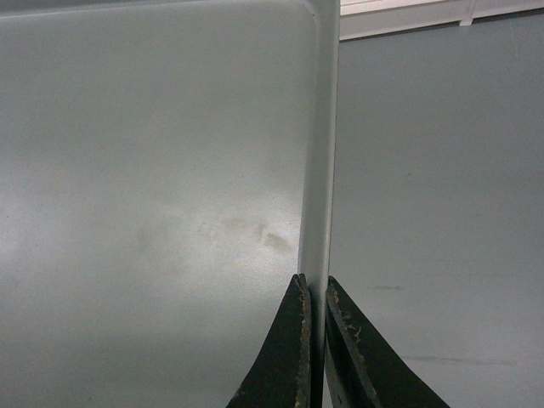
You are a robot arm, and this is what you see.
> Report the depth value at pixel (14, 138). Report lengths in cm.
That's 15.0 centimetres.
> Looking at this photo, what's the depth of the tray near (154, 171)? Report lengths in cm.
Its depth is about 12.8 centimetres.
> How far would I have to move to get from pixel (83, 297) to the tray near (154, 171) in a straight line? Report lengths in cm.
Best guess: 5.0 centimetres.
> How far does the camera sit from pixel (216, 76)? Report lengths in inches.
Maybe 5.6 inches.
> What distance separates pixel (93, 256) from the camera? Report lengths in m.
Estimated at 0.121 metres.
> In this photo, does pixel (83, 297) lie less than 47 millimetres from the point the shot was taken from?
nope
